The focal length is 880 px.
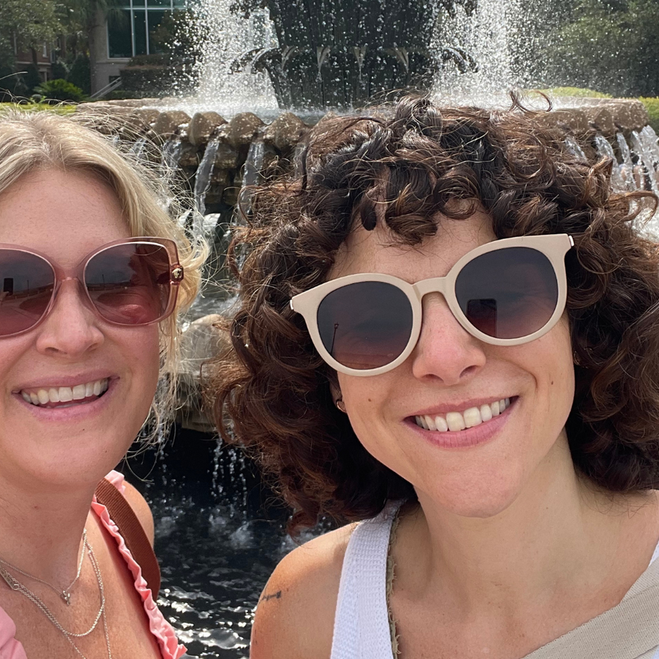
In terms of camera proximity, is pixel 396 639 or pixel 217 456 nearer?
pixel 396 639

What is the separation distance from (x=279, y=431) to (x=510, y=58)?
27.9 metres

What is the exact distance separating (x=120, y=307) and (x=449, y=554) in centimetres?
80

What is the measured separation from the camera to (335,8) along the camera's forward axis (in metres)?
8.30

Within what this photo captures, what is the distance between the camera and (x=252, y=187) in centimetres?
205

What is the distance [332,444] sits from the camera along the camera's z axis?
75.5 inches

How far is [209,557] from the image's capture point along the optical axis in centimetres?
460

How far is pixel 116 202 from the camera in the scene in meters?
1.80

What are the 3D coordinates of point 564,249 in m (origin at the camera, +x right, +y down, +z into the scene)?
(0.40, -0.14, 1.48)

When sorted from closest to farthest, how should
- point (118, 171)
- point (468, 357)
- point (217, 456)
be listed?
point (468, 357) < point (118, 171) < point (217, 456)

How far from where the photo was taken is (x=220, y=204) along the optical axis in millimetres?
7353

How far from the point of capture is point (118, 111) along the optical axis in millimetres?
2870

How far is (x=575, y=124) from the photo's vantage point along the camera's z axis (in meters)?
6.47

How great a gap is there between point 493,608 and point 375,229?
743mm

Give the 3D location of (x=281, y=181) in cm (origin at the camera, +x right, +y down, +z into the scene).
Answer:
(-10, -32, 187)

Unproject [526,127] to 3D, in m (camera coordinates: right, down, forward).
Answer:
(0.37, -0.38, 1.67)

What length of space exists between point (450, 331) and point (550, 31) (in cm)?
3282

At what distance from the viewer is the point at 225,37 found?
14.8 meters

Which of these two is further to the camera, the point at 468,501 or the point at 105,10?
the point at 105,10

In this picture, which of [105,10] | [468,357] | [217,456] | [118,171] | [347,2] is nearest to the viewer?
[468,357]

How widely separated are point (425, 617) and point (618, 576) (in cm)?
37

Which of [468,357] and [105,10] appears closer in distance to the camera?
[468,357]

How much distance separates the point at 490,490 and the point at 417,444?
0.49 feet
